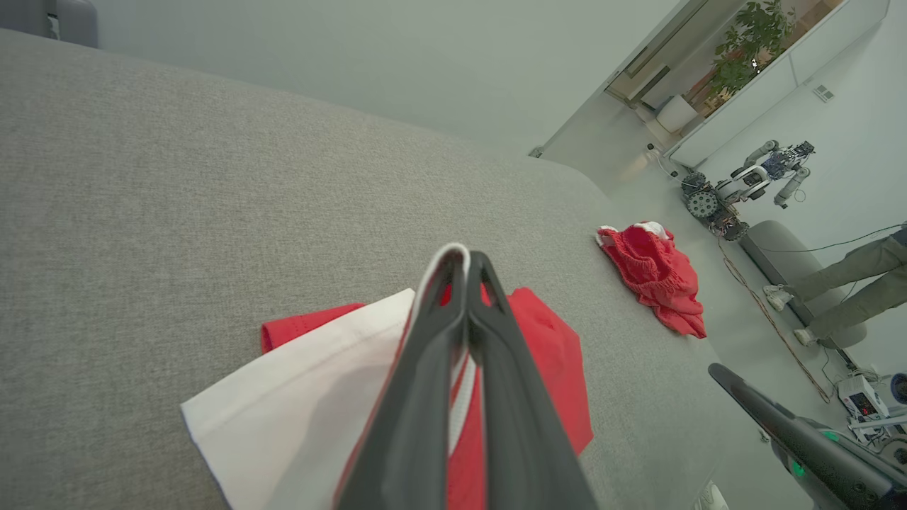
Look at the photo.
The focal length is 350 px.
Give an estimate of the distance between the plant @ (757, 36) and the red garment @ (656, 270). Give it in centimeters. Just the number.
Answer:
409.2
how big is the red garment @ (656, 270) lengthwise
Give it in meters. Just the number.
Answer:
0.177
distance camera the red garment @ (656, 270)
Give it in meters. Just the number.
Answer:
0.404
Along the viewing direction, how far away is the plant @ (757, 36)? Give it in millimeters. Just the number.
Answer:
2988
